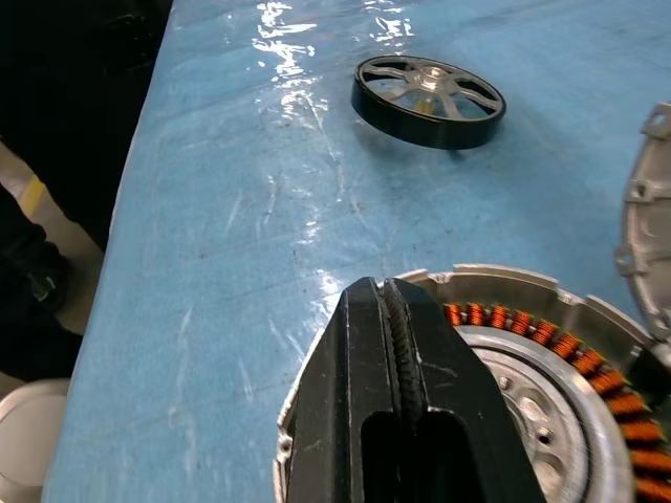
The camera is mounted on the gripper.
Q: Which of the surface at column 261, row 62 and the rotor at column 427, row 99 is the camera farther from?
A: surface at column 261, row 62
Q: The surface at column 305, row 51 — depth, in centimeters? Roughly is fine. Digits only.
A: 37
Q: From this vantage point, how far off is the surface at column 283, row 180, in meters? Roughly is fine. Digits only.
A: 0.24
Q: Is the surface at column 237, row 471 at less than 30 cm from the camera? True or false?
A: True
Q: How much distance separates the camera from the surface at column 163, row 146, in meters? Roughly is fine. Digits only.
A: 0.29
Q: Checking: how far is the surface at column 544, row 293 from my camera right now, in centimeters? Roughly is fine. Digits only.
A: 12
